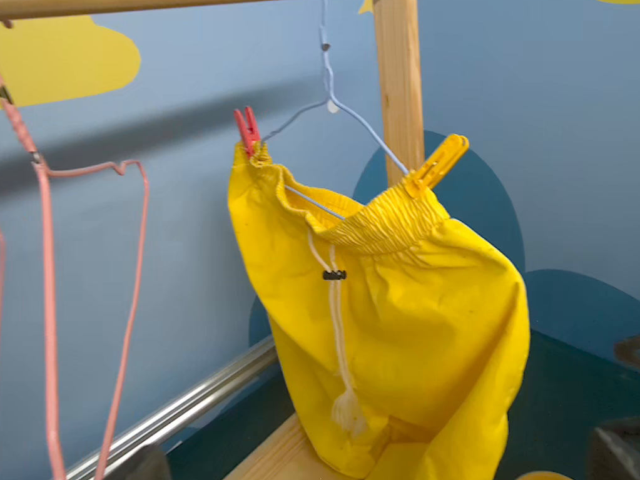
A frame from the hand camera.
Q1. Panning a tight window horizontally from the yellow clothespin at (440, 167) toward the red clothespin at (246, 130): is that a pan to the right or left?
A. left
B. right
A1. A.

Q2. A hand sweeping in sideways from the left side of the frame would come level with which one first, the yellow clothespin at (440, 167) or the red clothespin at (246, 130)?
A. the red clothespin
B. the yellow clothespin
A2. A.

